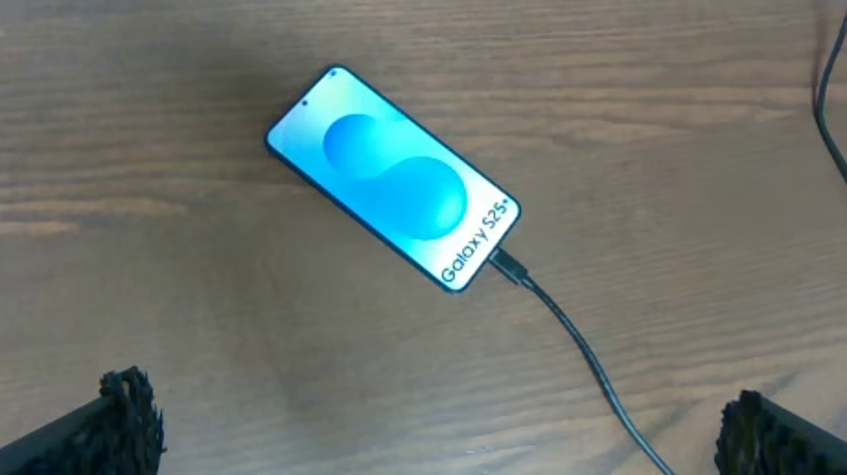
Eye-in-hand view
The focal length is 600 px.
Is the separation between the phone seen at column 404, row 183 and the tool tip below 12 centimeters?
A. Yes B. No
B. No
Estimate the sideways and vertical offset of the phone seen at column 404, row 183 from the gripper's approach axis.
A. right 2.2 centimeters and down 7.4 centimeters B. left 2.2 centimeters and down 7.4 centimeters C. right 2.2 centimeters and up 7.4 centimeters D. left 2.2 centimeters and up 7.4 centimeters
B. left 2.2 centimeters and down 7.4 centimeters
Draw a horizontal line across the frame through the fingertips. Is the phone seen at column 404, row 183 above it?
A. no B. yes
B. yes
